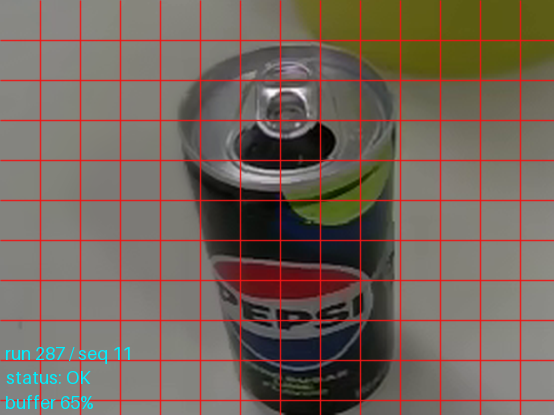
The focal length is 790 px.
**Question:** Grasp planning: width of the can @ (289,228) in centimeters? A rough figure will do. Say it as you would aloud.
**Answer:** Five centimetres

